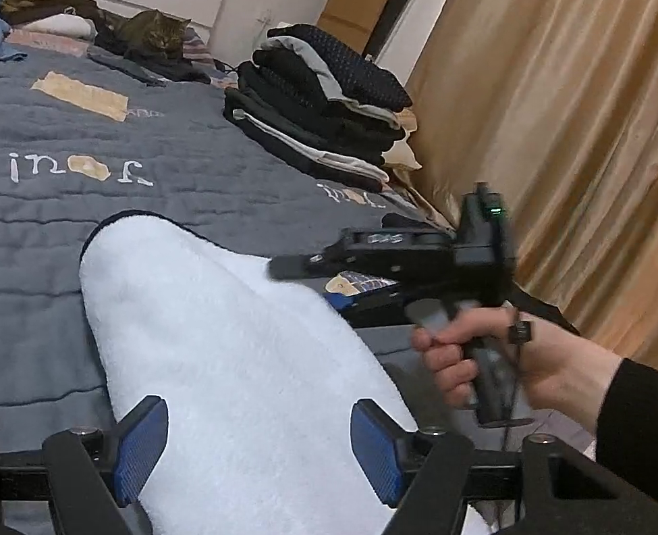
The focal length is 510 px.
How distant is the surface at (x=635, y=5) from the surface at (x=175, y=179)? approx. 155.2 cm
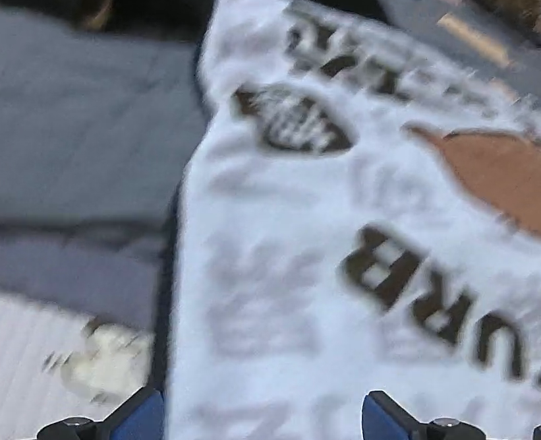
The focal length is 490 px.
How distant is the surface at (x=375, y=85) from the surface at (x=496, y=204)? approx. 17.6 cm
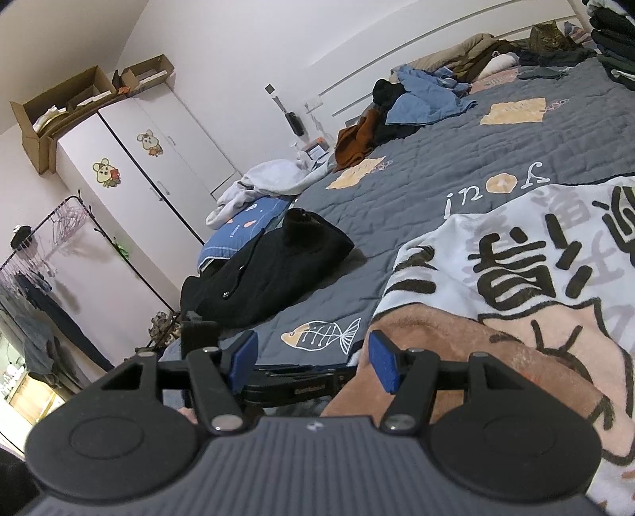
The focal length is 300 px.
How distant is the surface at (x=189, y=224) from the surface at (x=328, y=22)? approx. 167.0 cm
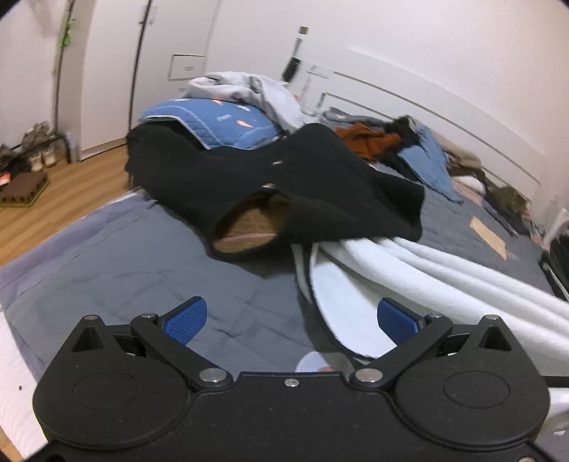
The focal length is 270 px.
How distant is the surface at (x=219, y=220) from the surface at (x=326, y=107)? approx. 155.3 cm
